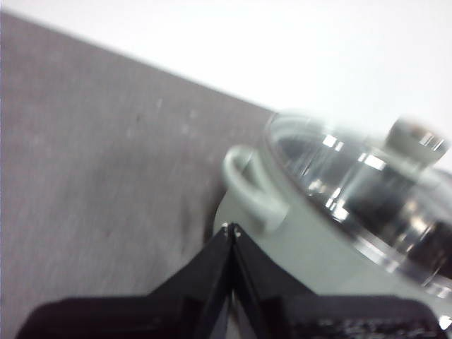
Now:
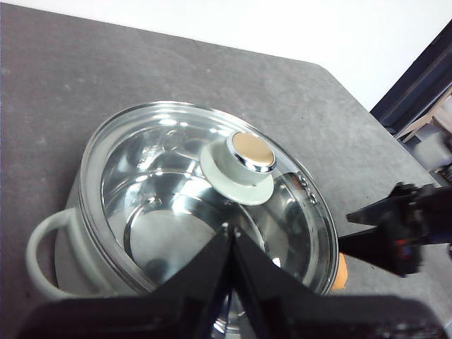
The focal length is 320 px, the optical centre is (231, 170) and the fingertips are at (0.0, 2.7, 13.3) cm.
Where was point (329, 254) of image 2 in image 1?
out of view
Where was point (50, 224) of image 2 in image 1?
[237, 156]
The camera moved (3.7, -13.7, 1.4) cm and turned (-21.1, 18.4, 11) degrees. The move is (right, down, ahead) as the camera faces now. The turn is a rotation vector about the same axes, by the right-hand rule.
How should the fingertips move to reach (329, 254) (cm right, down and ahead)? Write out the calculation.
In image 1: out of view, so can't triangulate
Estimated depth: about 30.0 cm
Right of the camera = (x - centre x) * depth / focal length = (329 - 231) * 30.0 / 320 = 9.2 cm
Down from the camera = (y - centre y) * depth / focal length = (254 - 170) * 30.0 / 320 = 7.9 cm
From the fingertips = (right, down, depth) - fingertips = (9.2, 7.9, 30.0) - (0.0, 2.7, 13.3) = (9.2, 5.2, 16.7) cm
Between the fingers? no
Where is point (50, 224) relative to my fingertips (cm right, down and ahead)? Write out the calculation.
In image 1: (237, 156)
Lens distortion: small
Corrected for the turn = (237, 156) rotated by (21.1, -18.4, -11) degrees = (110, 36)
Parallax in y = 36 - 224 = -188 px
Pixels from centre = 36 - 170 = -134 px
Depth = (focal length * move down - pixels from centre * move ahead) / parallax = (320 * (-13.7) - (-134) * 1.4) / (-188) = (-4384 - (-187.6)) / (-188) = -4196.4 / (-188) = 22.3 cm
Right of the camera = (x - centre x) * depth / focal length = (50 - 231) * 22.3 / 320 = -12.6 cm
Down from the camera = (y - centre y) * depth / focal length = (224 - 170) * 22.3 / 320 = 3.8 cm
From the fingertips = (right, down, depth) - fingertips = (-12.6, 3.8, 22.3) - (0.0, 2.7, 13.3) = (-12.6, 1.1, 9.0) cm
Between the fingers? no
